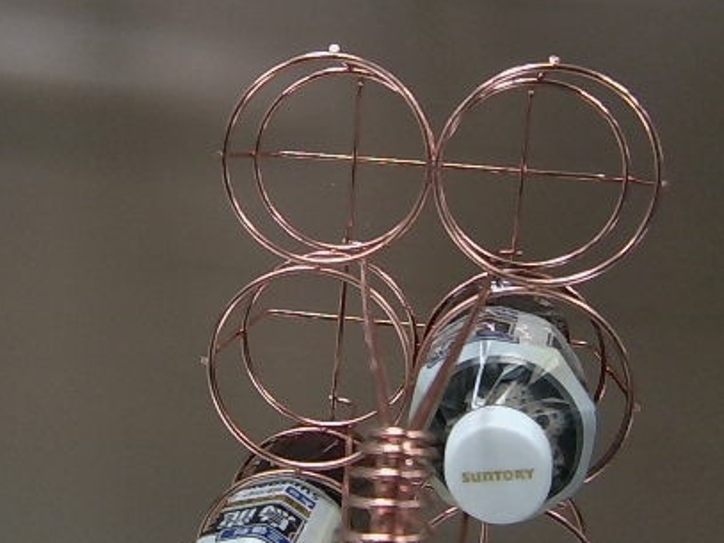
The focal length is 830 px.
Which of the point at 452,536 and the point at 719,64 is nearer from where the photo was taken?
the point at 719,64

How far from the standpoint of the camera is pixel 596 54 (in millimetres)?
556

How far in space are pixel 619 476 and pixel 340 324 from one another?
211mm

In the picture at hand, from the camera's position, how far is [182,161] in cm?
58.8

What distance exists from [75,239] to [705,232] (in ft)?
1.436

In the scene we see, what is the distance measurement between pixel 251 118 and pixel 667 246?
295mm

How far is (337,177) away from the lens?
57.9cm

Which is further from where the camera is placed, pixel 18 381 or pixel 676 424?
pixel 18 381

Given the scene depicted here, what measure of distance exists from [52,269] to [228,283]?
0.135m

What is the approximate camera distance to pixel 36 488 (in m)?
0.616

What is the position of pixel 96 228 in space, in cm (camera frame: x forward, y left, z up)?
(59.8, 19.5, 3.1)

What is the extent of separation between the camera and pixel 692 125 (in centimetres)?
55.3

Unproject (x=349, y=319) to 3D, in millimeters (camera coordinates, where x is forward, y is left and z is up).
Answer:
(583, 9, -34)

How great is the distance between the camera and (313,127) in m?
0.578

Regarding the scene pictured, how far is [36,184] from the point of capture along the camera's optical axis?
1.968 feet

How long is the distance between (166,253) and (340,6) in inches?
8.49

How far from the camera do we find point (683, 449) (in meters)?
0.568

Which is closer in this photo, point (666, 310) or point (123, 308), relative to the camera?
point (666, 310)

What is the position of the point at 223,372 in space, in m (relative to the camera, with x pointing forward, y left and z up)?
(0.596, 0.100, -0.073)

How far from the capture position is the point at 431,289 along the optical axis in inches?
22.72

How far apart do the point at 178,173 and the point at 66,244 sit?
10.1 cm
